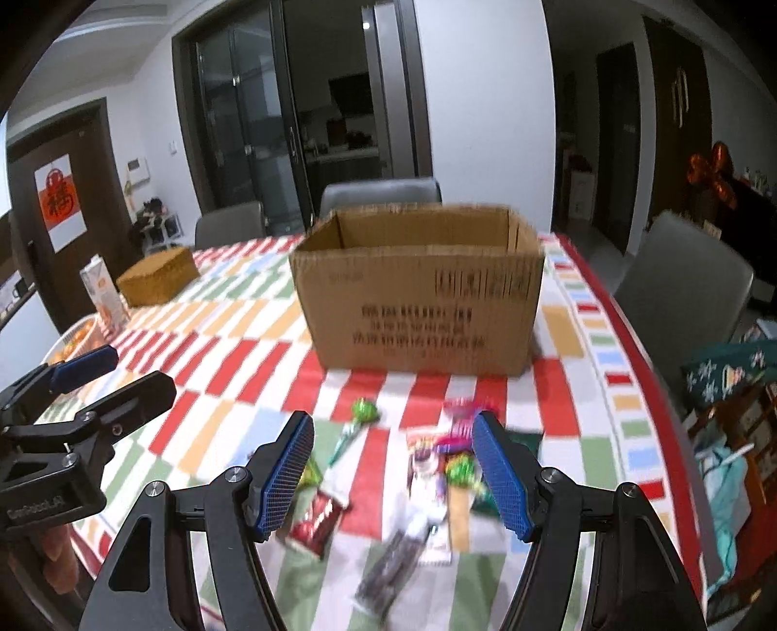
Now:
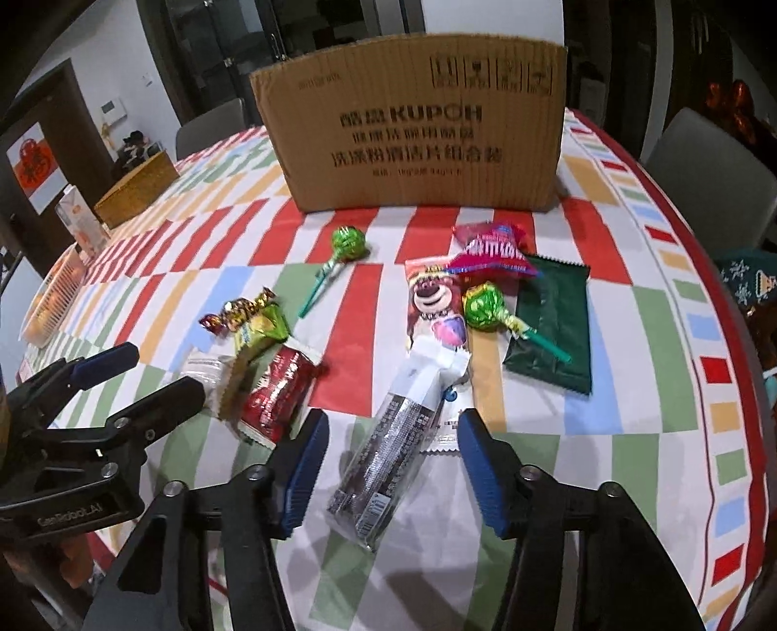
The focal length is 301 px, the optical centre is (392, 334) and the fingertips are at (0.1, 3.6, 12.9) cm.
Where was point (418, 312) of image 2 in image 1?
[415, 472]
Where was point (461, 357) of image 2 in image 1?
[441, 509]
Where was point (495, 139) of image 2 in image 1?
[481, 331]
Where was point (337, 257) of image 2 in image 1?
[356, 423]
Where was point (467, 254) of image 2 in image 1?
[450, 436]
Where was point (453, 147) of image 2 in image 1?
[448, 338]
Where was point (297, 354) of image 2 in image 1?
[331, 499]
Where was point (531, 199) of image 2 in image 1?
[508, 368]
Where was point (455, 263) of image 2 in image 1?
[441, 441]
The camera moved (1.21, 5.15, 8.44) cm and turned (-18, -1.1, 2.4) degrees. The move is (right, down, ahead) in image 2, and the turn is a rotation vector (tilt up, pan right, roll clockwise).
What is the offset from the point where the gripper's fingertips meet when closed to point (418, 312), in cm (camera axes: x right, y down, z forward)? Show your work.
In image 1: (415, 472)
Lens distortion: too large to triangulate
Depth ≈ 17.1 cm
Right of the camera = (x − centre x) × depth ÷ focal length = (418 − 392) × 17.1 ÷ 301 = 1.5 cm
Down from the camera = (y − centre y) × depth ÷ focal length = (312 − 334) × 17.1 ÷ 301 = -1.2 cm
From the fingertips = (right, down, depth) − fingertips = (1.5, -1.2, 17.1) − (0.1, 3.6, 12.9) = (1.4, -4.8, 4.2) cm
Between the fingers? no
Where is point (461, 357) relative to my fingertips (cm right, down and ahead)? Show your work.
In image 1: (441, 509)
Lens distortion: too large to triangulate
Depth ≈ 14.0 cm
Right of the camera = (x − centre x) × depth ÷ focal length = (461 − 392) × 14.0 ÷ 301 = 3.2 cm
Down from the camera = (y − centre y) × depth ÷ focal length = (357 − 334) × 14.0 ÷ 301 = 1.1 cm
From the fingertips = (right, down, depth) − fingertips = (3.2, 1.1, 14.0) − (0.1, 3.6, 12.9) = (3.1, -2.5, 1.1) cm
Between the fingers? no
